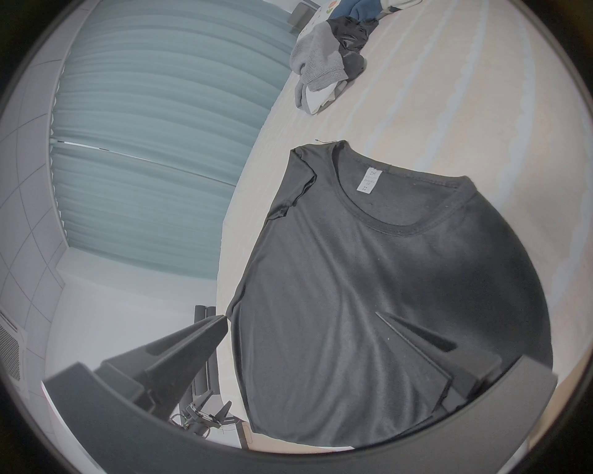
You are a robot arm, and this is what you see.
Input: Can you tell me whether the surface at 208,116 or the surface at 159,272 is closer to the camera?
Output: surface at 208,116
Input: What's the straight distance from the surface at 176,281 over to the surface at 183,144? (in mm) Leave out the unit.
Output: 1915
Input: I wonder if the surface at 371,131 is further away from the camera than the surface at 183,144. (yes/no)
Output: no
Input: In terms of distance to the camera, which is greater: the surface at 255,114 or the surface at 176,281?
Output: surface at 176,281
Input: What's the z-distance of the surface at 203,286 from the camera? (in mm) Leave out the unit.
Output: 2221
